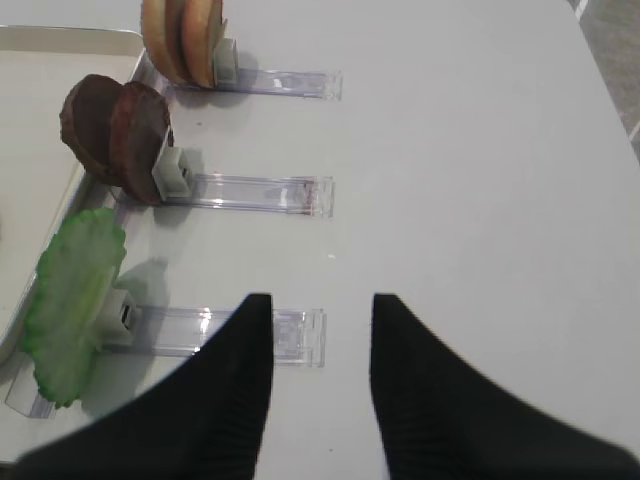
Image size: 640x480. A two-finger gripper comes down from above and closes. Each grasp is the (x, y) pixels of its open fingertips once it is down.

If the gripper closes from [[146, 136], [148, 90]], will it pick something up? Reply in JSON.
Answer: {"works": false, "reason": "finger_hits_object"}

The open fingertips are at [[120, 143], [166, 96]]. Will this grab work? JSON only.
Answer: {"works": false, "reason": "finger_hits_object"}

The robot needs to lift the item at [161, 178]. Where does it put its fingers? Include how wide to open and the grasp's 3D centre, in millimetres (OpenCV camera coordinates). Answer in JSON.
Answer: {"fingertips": [[95, 143], [178, 129]], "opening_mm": 58, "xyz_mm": [-135, -64, 358]}

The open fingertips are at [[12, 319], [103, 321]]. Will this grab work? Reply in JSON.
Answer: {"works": true}

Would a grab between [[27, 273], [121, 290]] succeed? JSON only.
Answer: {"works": true}

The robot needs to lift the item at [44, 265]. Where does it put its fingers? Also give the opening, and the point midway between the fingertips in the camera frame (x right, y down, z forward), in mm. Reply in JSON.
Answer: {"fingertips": [[13, 311], [124, 275]], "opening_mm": 59, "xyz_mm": [-140, 38, 273]}

